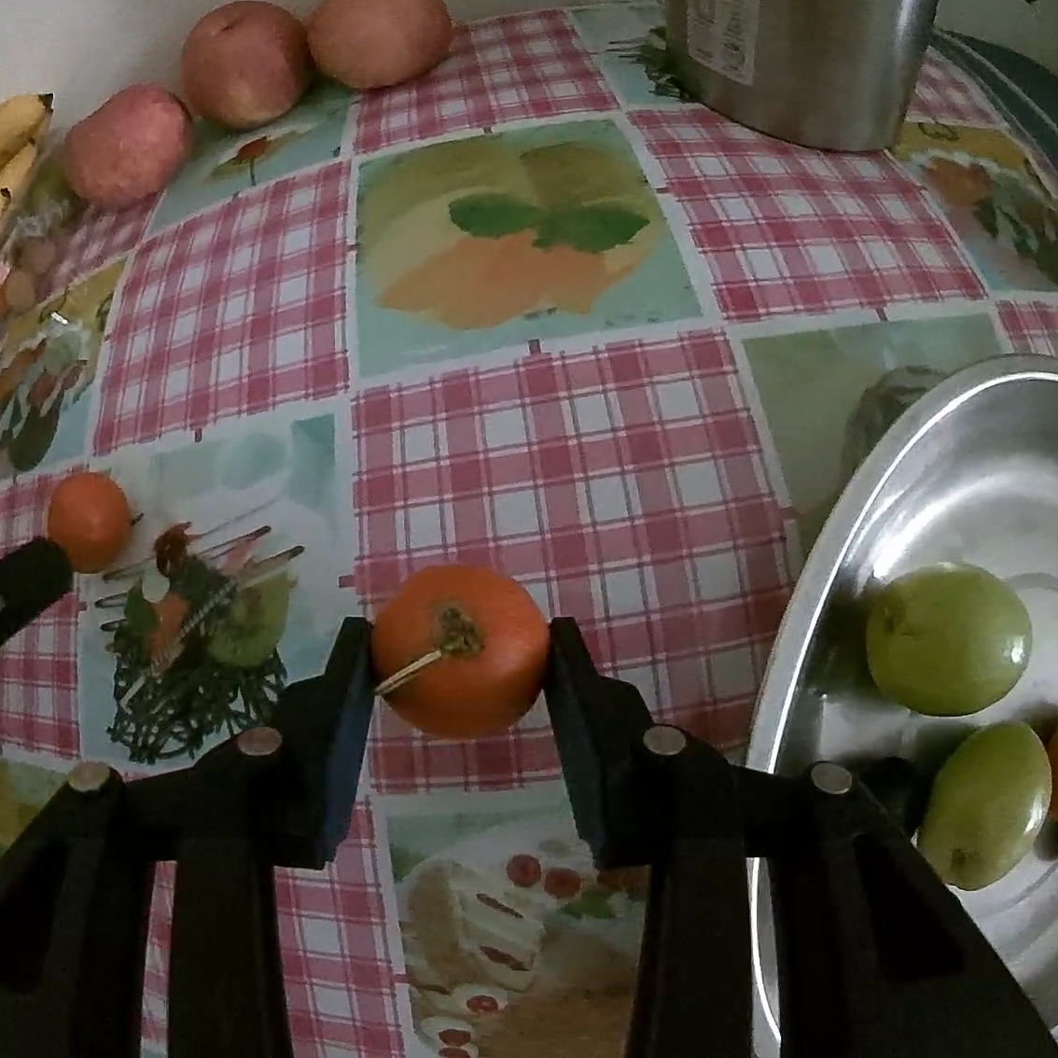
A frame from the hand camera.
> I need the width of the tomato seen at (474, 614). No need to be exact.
around 0.03 metres
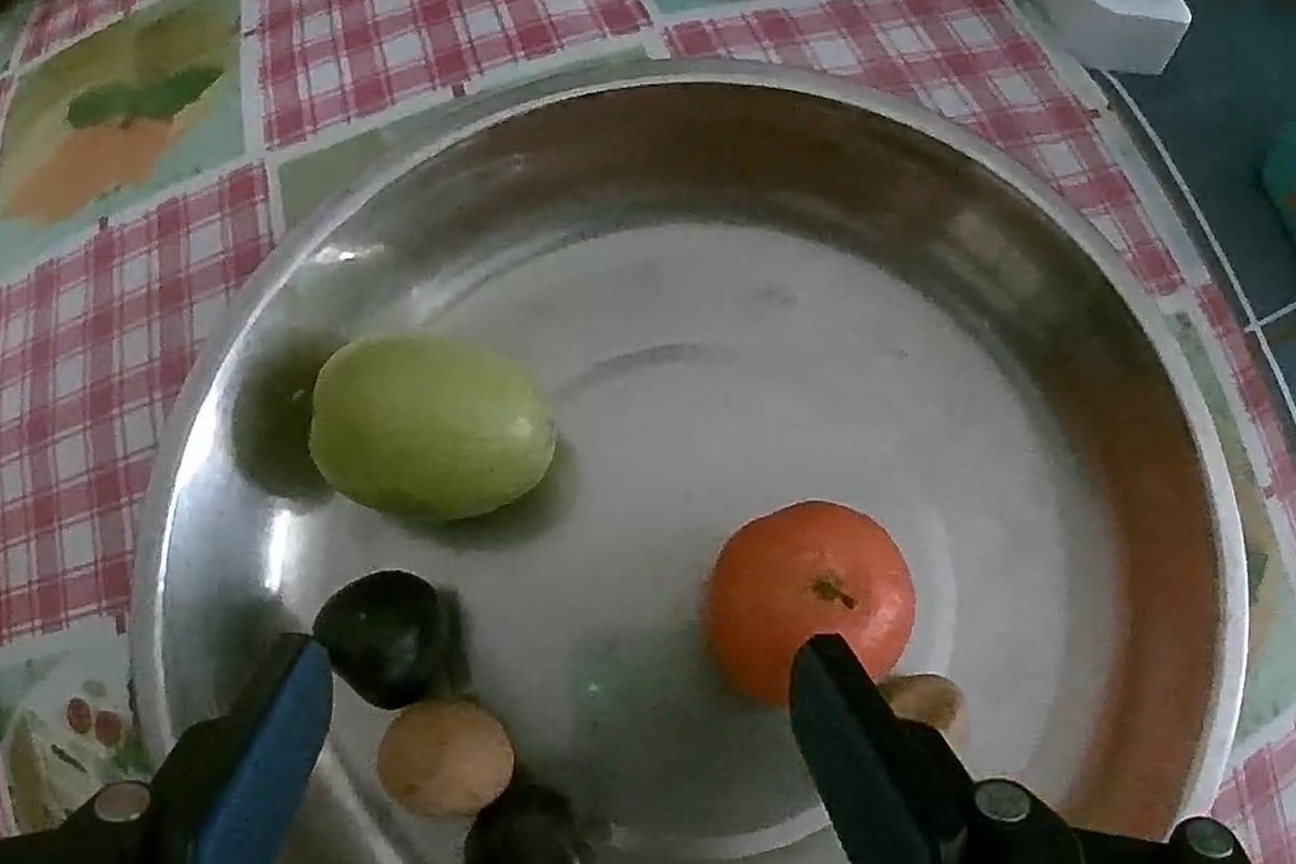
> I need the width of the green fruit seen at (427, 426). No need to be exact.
around 0.05 metres
